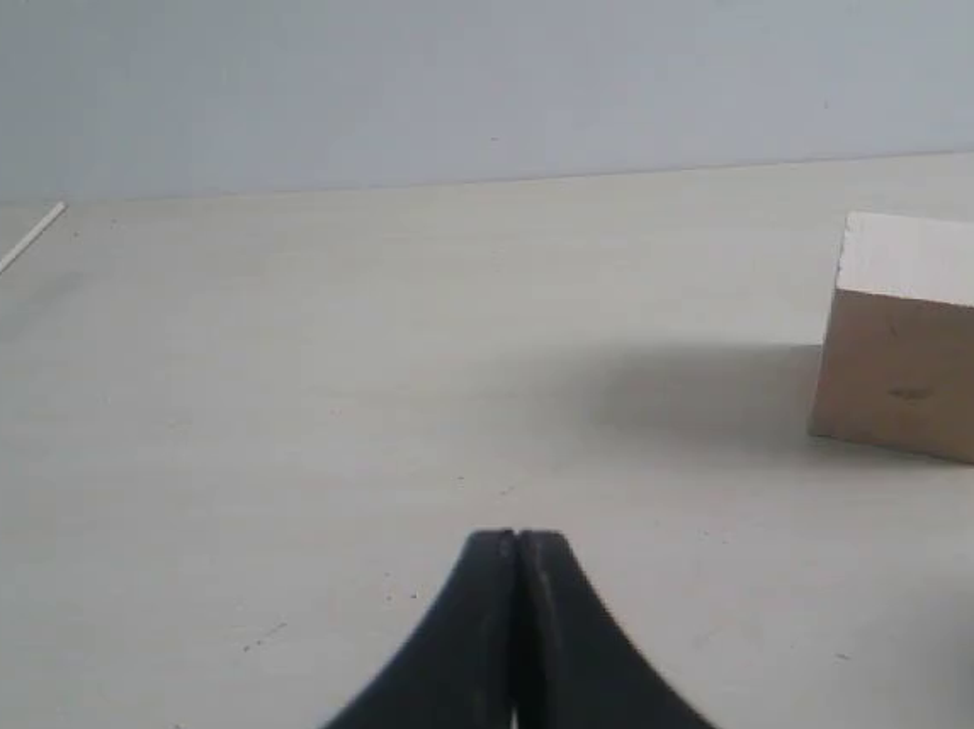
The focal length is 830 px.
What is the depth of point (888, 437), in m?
0.375
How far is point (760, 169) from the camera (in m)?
0.619
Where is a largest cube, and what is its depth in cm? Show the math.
Pixel: (927, 333)
Edge pixels: (914, 453), (955, 224)
Apparent size = √((955 - 914)² + (453 - 224)²) = 233 px
True size ≈ 10.3 cm
Depth = focal length · true size / apparent size = 830 · 10.3 / 233 = 36.7 cm
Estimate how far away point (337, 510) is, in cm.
36.3
